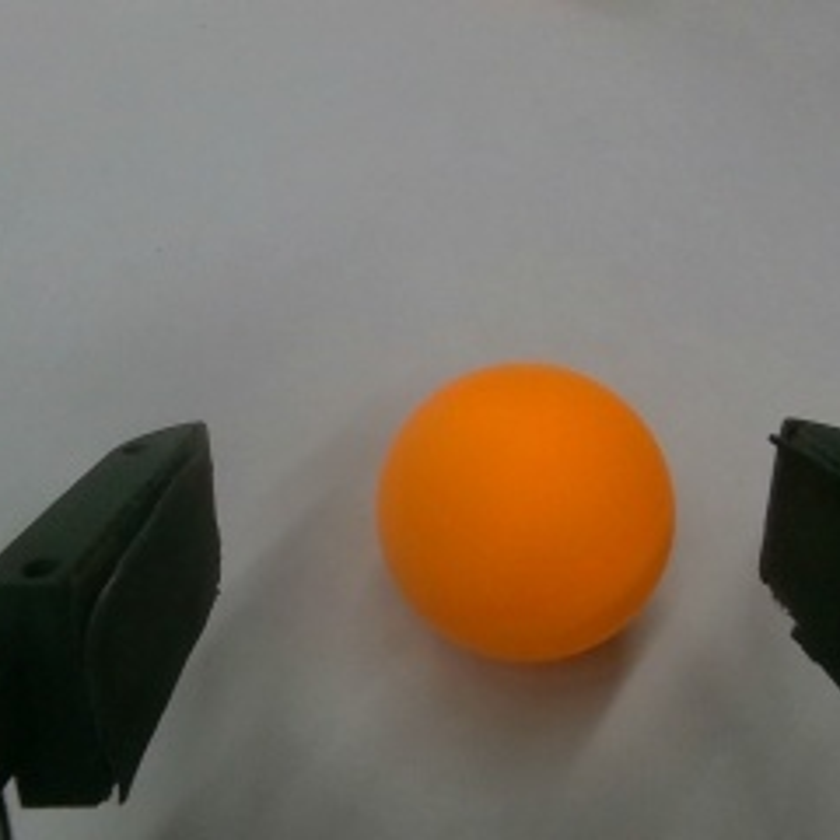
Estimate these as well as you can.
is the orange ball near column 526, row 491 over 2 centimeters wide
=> yes
